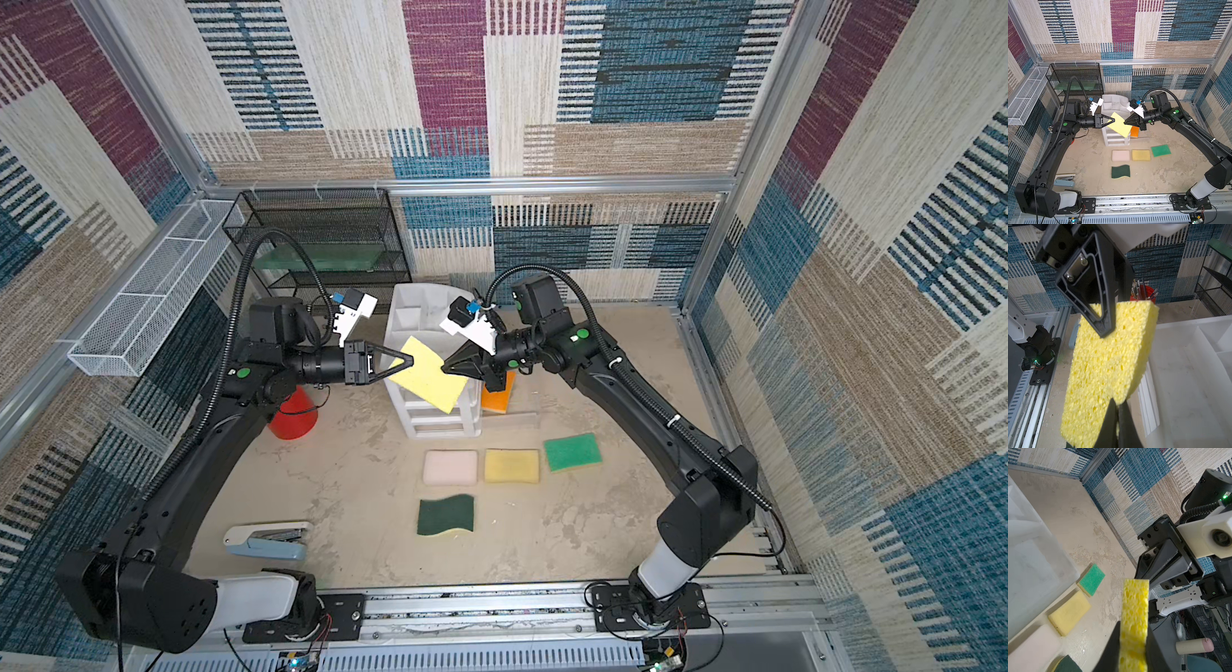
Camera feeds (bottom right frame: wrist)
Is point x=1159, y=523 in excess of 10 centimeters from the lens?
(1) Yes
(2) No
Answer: 1
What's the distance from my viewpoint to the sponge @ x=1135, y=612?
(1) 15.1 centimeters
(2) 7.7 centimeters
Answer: 2
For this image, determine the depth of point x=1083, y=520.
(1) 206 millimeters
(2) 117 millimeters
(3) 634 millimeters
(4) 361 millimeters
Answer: 3
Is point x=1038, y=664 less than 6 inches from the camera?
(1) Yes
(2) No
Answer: 2
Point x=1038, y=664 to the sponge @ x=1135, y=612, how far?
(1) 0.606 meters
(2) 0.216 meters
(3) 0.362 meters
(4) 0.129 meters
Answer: 3
